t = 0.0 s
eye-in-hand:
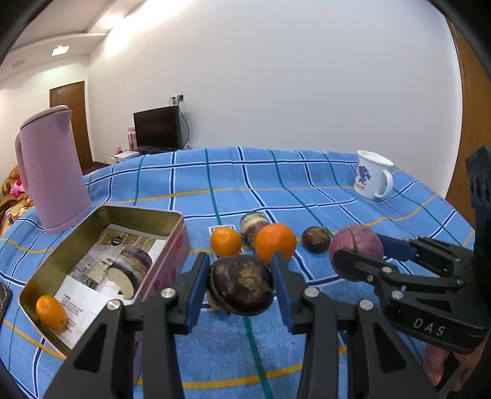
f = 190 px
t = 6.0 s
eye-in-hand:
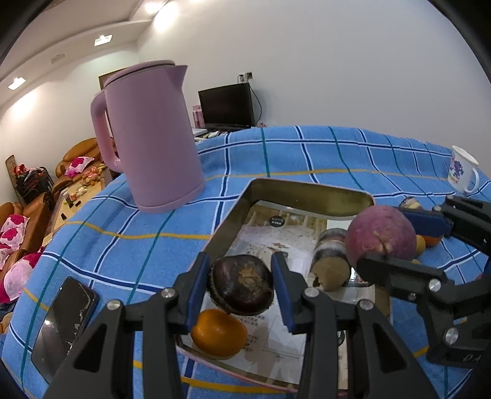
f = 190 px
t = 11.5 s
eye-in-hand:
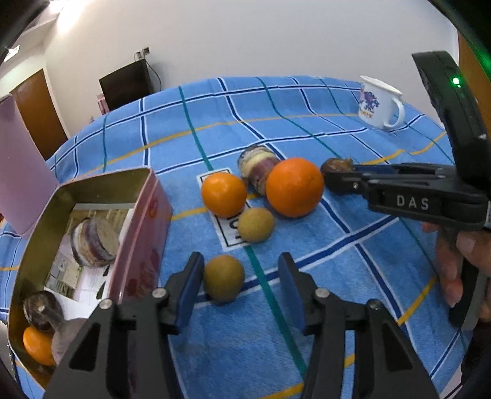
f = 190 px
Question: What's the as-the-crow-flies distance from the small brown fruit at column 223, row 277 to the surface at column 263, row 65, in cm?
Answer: 137.3 centimeters

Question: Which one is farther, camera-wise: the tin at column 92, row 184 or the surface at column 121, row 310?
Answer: the tin at column 92, row 184

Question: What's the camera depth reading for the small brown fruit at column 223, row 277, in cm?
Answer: 10.2 centimeters

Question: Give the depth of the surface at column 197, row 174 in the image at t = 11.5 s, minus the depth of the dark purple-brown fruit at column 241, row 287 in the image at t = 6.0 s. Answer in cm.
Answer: 10.1 centimeters

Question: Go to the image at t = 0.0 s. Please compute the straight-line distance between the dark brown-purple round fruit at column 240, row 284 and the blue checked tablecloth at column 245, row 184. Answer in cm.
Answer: 30.7 centimeters

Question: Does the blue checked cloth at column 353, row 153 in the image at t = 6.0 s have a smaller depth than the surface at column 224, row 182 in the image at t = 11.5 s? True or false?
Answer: false

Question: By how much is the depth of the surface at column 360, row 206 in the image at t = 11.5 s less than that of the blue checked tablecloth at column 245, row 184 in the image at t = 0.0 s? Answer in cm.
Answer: 23.7 centimeters

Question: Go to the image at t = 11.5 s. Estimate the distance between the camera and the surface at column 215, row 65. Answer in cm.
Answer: 108.6 centimeters

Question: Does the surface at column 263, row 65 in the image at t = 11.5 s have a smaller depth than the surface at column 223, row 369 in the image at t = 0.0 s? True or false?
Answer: false

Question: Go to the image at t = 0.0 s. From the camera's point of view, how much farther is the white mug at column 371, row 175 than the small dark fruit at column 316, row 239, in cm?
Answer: 12.0 centimeters

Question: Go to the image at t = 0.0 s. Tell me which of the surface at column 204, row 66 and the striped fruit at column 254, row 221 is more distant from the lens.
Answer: the surface at column 204, row 66

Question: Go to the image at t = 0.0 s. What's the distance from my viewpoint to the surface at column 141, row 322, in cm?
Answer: 6.2 centimeters

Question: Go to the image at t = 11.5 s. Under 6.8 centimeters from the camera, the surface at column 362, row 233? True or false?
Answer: false

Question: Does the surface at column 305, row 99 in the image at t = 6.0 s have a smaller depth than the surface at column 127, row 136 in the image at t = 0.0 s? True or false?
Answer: true

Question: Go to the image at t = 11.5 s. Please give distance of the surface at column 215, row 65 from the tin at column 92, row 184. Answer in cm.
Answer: 140.5 centimeters

